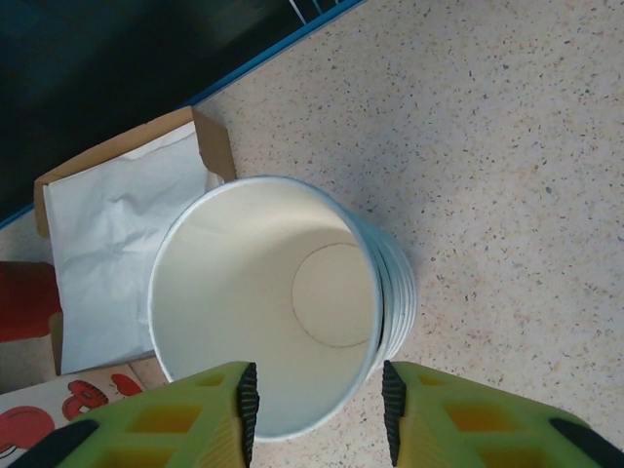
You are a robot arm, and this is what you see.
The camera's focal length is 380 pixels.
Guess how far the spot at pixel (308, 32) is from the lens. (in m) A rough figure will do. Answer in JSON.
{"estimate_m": 0.38}
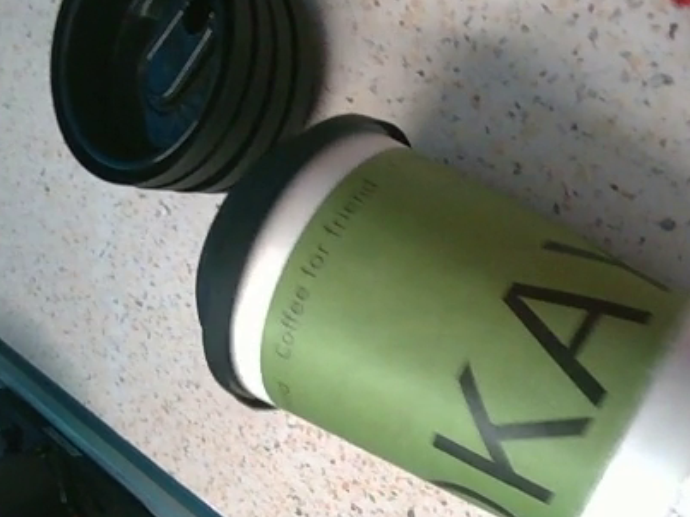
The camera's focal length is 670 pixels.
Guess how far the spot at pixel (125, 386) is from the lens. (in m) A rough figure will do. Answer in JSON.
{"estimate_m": 0.37}
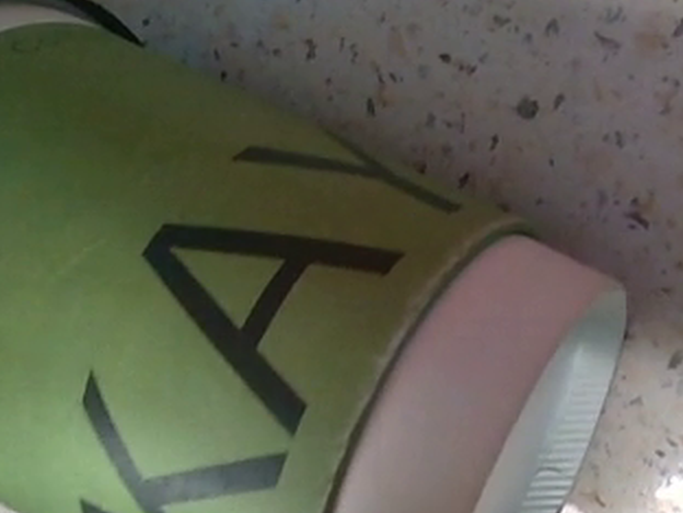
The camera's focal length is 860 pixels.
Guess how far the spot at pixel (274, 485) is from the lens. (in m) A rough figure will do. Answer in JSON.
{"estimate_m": 0.09}
